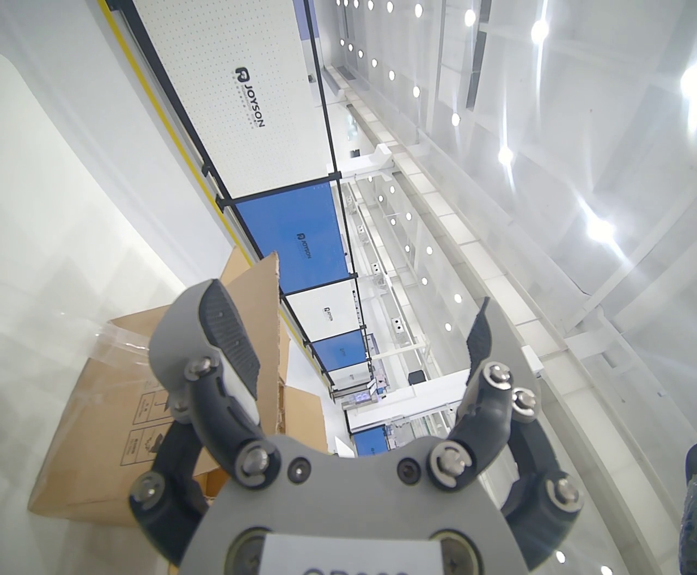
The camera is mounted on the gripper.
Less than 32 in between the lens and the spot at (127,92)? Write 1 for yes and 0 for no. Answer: 0
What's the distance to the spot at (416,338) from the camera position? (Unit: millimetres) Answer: 7073 mm.
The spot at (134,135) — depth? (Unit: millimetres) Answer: 1427 mm.
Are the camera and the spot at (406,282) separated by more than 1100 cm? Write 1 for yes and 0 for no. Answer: 0
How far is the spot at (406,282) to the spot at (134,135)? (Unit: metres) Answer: 6.87 m.
